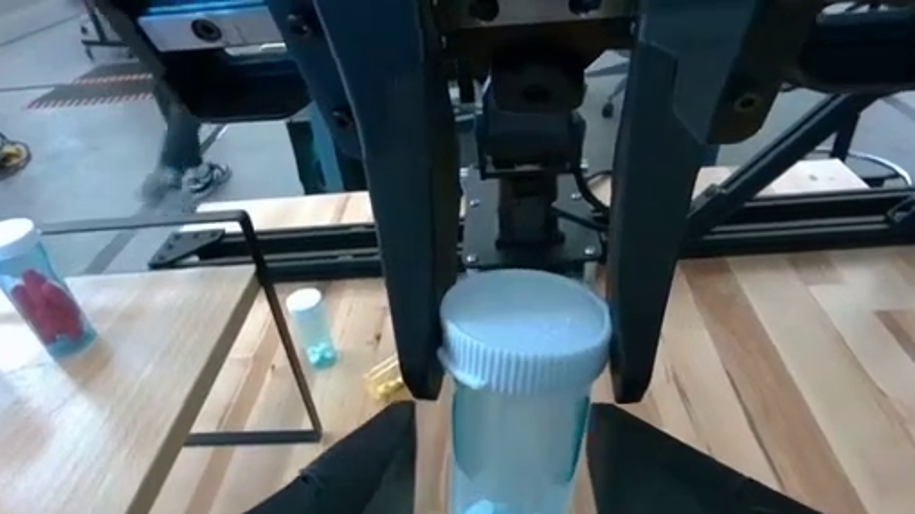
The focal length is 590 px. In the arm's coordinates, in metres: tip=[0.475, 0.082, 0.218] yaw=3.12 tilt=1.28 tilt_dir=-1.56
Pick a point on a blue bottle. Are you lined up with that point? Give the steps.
Blue bottle: pixel (508, 471)
Spot straight below the gripper: (513, 431)
Gap right in the image ~ -0.002 m
Gap up in the image ~ -0.005 m
Image right, in the arm's axes = (cos(yaw), sin(yaw)) = (cos(3.12), sin(3.12)) = (-1.000, 0.022)
Image up, in the arm's axes = (-sin(yaw), cos(yaw)) = (-0.022, -1.000)
Move = gap right * image right + gap up * image up = -0.002 * (-1.000, 0.022) + (-0.005) * (-0.022, -1.000) = (0.002, 0.005) m
New position = tip + move = (0.475, 0.082) + (0.002, 0.005) = (0.477, 0.087) m
Length of the move = sqrt(0.002**2 + 0.005**2) = 0.005 m
Lined up (within 0.02 m)? 0.005 < 0.02, so yes
